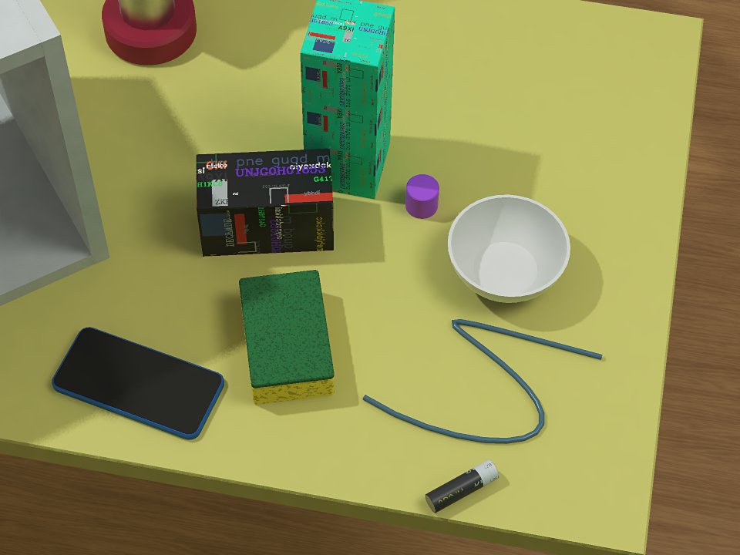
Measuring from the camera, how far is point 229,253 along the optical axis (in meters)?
1.560

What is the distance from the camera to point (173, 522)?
6.846ft

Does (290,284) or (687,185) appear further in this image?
(687,185)

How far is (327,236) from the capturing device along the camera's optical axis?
154.6 centimetres

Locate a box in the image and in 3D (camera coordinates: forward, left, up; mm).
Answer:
[349,90], at (1468, 18, 166)

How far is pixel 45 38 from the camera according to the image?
129.0 centimetres

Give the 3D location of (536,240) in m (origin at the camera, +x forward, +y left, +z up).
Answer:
(1.560, -0.157, 0.035)

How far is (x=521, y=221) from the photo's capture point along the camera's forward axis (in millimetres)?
1562

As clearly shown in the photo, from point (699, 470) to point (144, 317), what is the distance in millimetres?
903

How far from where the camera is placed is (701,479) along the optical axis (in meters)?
2.127

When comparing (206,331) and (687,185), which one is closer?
(206,331)

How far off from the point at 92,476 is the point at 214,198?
2.392 ft

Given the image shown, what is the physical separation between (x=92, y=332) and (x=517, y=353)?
0.388 metres

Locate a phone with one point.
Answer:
(139, 383)

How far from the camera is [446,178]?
161.5cm

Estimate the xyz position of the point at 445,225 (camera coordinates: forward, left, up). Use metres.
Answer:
(1.585, -0.072, 0.050)

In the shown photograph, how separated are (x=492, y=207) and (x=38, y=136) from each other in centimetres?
42.7

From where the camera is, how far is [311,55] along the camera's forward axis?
1439 millimetres
